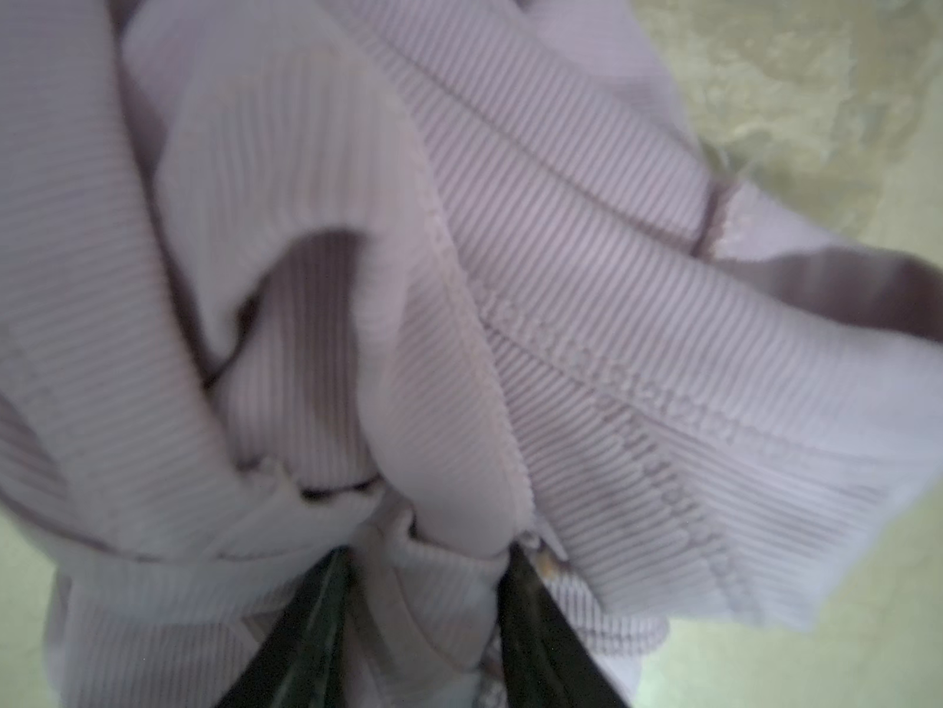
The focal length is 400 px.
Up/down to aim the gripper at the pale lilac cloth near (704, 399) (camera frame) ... Up.
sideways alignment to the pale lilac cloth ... 4.6 cm right.
